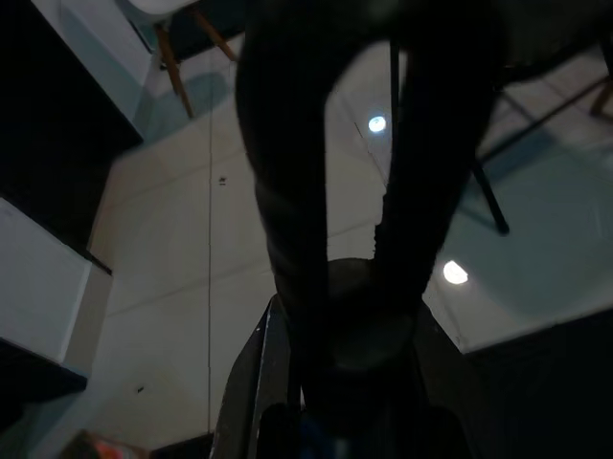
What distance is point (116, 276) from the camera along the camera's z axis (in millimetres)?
1236

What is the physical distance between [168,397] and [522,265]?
0.843 meters

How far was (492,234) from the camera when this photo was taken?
88.0cm

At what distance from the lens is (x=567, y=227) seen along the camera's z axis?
838 mm

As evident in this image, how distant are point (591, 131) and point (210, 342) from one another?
106.9 centimetres

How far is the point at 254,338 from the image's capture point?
81 millimetres

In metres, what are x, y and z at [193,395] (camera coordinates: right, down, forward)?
(-0.256, 0.387, 0.884)

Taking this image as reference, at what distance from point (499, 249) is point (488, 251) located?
2.4cm

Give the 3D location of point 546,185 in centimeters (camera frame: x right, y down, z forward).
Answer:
(55.8, -9.2, 90.4)

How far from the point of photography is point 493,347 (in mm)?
764

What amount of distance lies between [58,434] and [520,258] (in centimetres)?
114.5

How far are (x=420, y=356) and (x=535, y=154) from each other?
3.514 ft

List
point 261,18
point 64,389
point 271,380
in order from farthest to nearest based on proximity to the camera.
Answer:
point 64,389
point 271,380
point 261,18

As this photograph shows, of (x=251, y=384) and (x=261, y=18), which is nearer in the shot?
(x=261, y=18)

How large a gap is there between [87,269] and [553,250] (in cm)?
121.8

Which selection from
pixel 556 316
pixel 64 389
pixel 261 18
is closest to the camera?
pixel 261 18

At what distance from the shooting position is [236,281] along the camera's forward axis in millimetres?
1051

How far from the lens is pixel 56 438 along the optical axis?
935 millimetres

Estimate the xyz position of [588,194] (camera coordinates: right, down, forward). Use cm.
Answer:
(62.4, -6.8, 86.1)

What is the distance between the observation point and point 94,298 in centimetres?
113.3

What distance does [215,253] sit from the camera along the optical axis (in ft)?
3.767

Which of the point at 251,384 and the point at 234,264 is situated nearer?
the point at 251,384

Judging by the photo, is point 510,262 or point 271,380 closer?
point 271,380
